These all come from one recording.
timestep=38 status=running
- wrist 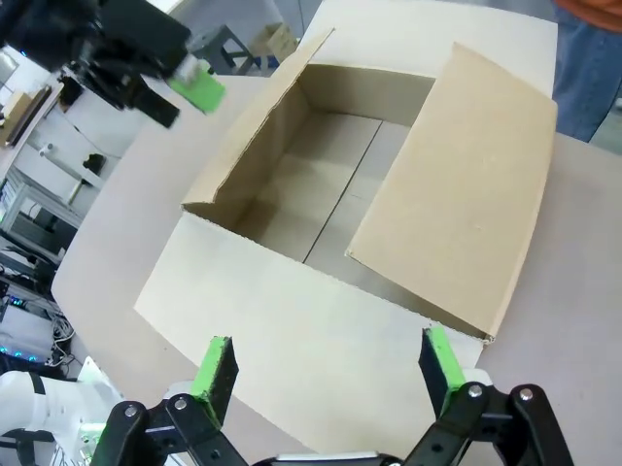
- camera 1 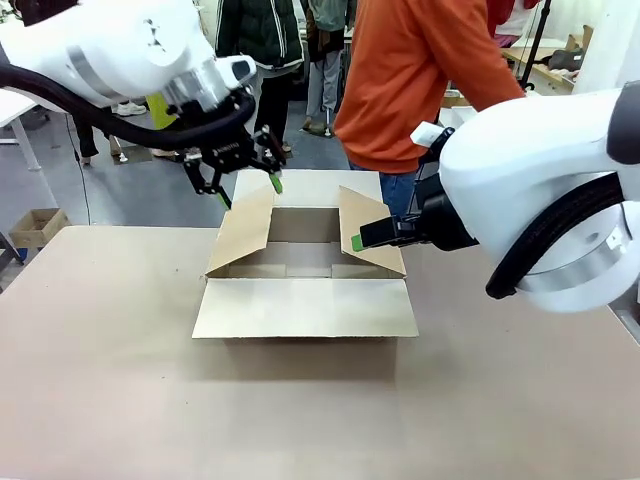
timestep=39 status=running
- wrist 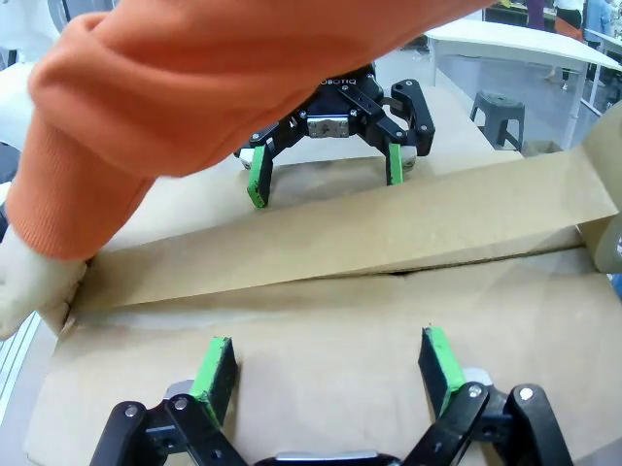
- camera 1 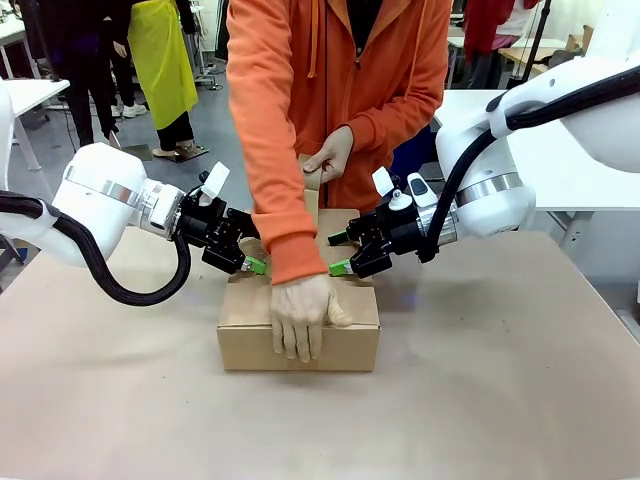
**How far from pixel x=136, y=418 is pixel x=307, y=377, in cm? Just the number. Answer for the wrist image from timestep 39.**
7

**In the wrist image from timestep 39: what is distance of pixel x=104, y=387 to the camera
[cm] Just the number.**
14

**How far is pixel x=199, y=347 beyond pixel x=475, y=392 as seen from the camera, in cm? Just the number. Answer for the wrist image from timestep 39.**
7

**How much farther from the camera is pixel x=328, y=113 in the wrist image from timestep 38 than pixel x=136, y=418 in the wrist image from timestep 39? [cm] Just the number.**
38

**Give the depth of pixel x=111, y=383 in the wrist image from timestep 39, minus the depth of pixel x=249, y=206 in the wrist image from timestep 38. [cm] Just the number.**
-32

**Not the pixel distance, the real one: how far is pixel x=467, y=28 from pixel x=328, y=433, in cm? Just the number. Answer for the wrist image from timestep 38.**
41

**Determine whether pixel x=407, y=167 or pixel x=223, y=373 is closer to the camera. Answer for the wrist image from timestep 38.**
pixel x=223, y=373

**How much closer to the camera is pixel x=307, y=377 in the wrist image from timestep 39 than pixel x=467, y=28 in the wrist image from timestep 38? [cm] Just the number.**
16

